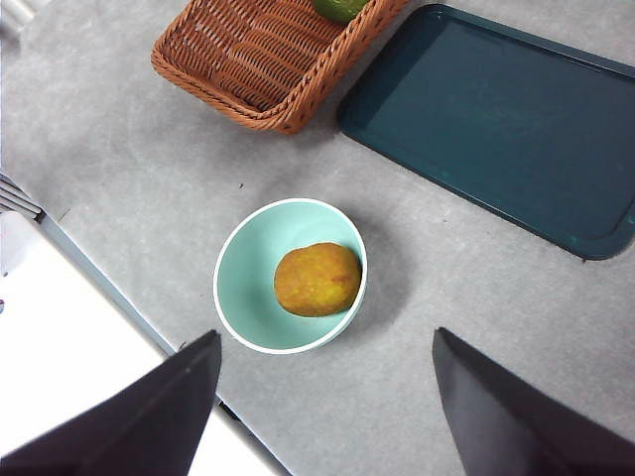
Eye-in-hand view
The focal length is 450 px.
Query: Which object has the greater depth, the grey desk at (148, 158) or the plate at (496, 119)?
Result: grey desk
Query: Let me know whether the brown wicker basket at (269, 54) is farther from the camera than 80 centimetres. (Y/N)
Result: N.
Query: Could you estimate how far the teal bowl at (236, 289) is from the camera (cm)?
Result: 36
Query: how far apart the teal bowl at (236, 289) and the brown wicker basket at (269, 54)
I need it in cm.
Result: 27
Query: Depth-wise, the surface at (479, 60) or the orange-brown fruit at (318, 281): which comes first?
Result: orange-brown fruit at (318, 281)
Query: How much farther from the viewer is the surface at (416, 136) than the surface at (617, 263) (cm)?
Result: 8
